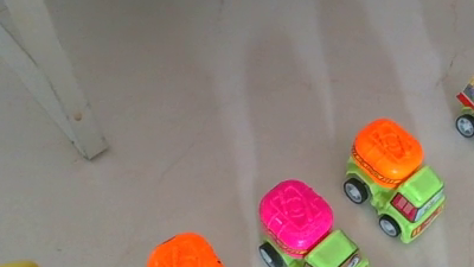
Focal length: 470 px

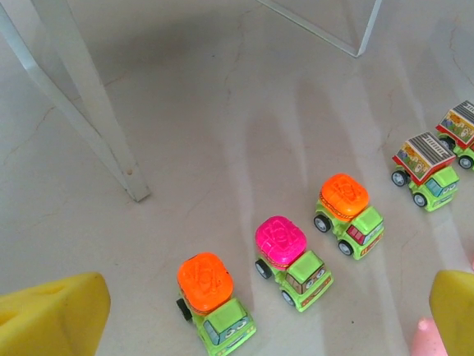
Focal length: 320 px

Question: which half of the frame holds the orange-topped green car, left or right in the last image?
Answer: right

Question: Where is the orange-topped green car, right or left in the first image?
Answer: right

